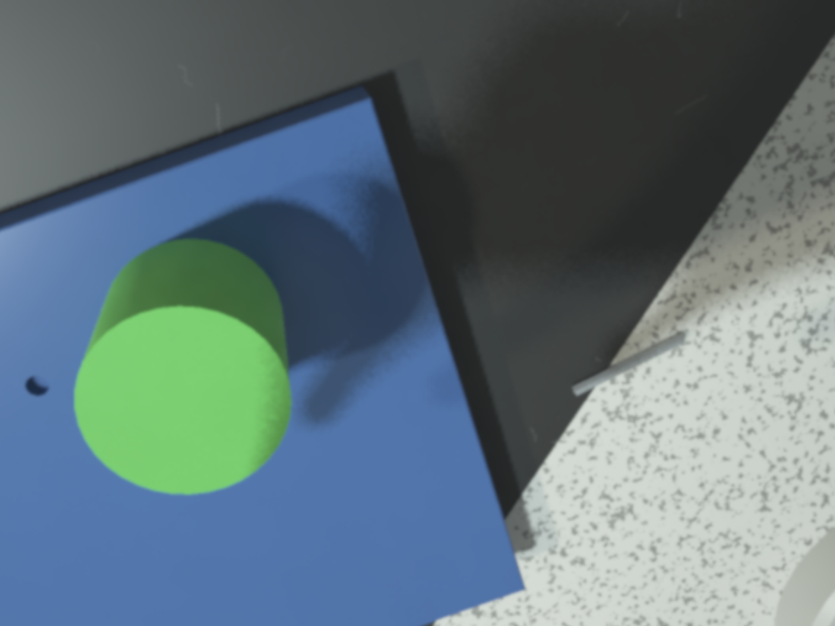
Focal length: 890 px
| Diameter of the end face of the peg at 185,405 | 0.042 metres |
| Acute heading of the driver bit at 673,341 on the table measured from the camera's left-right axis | 25 degrees |
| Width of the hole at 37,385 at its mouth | 0.006 metres |
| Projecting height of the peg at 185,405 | 0.041 metres |
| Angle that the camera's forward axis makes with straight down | 25 degrees |
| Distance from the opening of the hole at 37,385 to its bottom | 0.003 metres |
